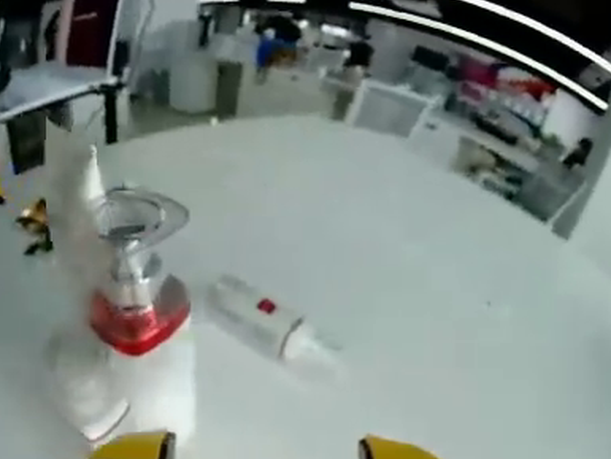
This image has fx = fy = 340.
Q: Give the depth of the fallen tube relative to the camera. [m] Digits only.
A: 0.26
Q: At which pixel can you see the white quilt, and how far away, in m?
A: Not in view
